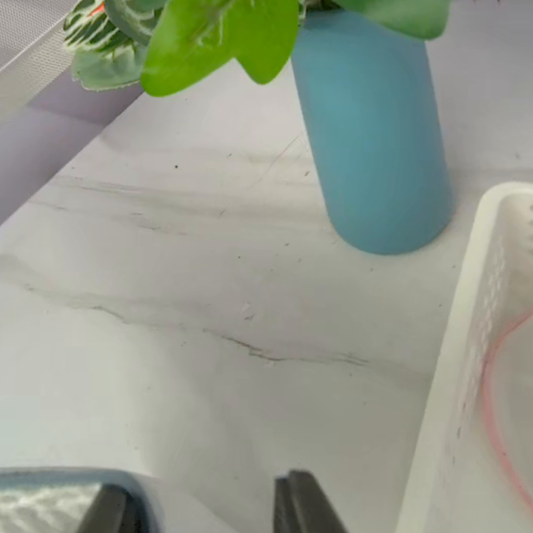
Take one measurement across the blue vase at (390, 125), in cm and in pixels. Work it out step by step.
Real span ≈ 8.6 cm
Opposite edges: (309, 141), (438, 117)
Span in pixels = √((438 - 309)² + (141 - 117)²) = 131 px
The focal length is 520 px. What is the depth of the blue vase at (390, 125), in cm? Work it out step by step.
Distance from the camera = focal length · real span / span in pixels = 520 · 8.6 / 131 = 34.1 cm
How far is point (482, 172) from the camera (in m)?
0.438
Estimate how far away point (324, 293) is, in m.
0.435
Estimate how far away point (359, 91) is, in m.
0.314
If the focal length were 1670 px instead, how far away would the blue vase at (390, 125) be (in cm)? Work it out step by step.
Distance from the camera = focal length · real span / span in pixels = 1670 · 8.6 / 131 = 109.6 cm
